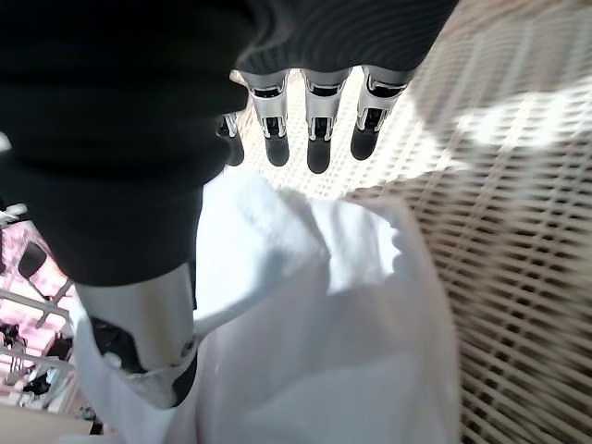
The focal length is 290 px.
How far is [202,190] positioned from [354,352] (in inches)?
5.49

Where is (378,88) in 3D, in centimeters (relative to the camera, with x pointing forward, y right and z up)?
(11.6, 3.8, 5.9)

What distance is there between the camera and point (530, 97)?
0.598 feet

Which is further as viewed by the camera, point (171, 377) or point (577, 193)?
point (577, 193)

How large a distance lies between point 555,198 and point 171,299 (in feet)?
0.637

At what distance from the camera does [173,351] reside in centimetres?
8.3

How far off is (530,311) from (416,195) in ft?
0.323

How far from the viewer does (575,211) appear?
14.6 cm

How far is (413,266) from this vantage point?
0.591ft

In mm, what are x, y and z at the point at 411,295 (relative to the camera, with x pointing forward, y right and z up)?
(173, 76, -35)

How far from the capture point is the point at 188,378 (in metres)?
0.092

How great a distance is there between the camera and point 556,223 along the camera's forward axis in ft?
0.493

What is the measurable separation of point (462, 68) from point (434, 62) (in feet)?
0.091

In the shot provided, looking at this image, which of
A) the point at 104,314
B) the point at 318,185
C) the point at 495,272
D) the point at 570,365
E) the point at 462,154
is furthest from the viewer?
the point at 318,185

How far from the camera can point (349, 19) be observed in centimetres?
6.7

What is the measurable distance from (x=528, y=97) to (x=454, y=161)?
5.4 centimetres

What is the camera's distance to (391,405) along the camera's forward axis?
148 millimetres

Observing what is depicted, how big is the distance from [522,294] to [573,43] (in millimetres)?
157

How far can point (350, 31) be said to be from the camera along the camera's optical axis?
71 mm

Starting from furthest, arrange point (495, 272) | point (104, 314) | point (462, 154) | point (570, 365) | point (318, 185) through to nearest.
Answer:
point (318, 185)
point (462, 154)
point (495, 272)
point (570, 365)
point (104, 314)

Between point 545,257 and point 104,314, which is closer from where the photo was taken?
point 104,314

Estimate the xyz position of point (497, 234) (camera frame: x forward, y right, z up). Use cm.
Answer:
(16.9, 12.4, 0.1)

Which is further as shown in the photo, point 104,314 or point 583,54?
point 583,54
